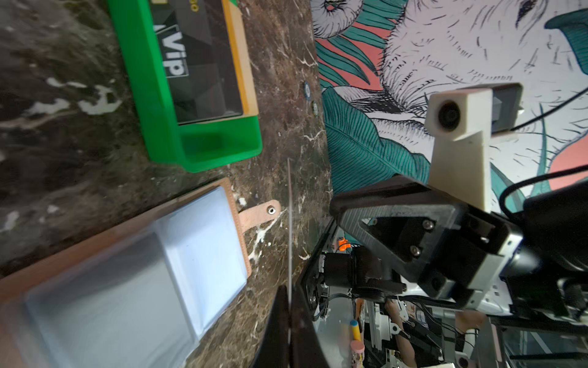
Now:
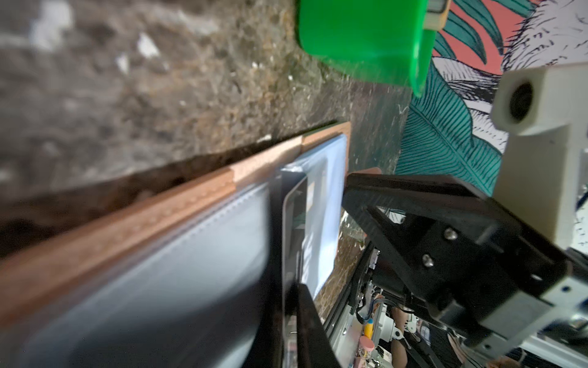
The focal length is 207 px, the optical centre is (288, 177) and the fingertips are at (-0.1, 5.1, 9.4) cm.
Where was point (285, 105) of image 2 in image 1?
[153, 193]
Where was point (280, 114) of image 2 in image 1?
[150, 200]
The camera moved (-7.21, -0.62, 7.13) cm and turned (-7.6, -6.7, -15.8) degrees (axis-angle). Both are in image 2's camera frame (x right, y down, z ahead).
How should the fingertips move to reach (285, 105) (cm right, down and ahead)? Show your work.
Same point in image 1: (153, 193)
Lens distortion: small
Without the rotation = (153, 193) rotated by (7.6, 6.7, 15.8) degrees = (188, 134)
Shift in x = 188 - 285 = -97 px
Pixels from centre = 188 - 288 = -100 px
Depth = (focal length * move right - pixels from centre * move ahead) / shift = (207 * (-7.21) - (-100) * 7.13) / (-97) = (-1492.47 - (-713)) / (-97) = -779.47 / (-97) = 8.0 cm
Right of the camera ≈ -0.1 cm
Down from the camera ≈ -2.6 cm
From the fingertips = (right, down, depth) - fingertips = (-0.1, -2.6, 8.0) - (-0.1, 5.1, 9.4) = (0.0, -7.7, -1.4) cm
Between the fingers? no
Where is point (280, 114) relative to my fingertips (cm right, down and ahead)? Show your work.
Same point in image 1: (150, 200)
Lens distortion: small
Without the rotation = (150, 200) rotated by (7.6, 6.7, 15.8) degrees = (184, 139)
Shift in x = 184 - 280 = -96 px
Pixels from centre = 184 - 288 = -104 px
Depth = (focal length * move right - pixels from centre * move ahead) / shift = (207 * (-7.21) - (-104) * 7.13) / (-96) = (-1492.47 - (-741.52)) / (-96) = -750.95 / (-96) = 7.8 cm
Right of the camera ≈ -0.3 cm
Down from the camera ≈ -2.2 cm
From the fingertips = (right, down, depth) - fingertips = (-0.3, -2.2, 7.8) - (-0.1, 5.1, 9.4) = (-0.2, -7.3, -1.6) cm
Between the fingers? no
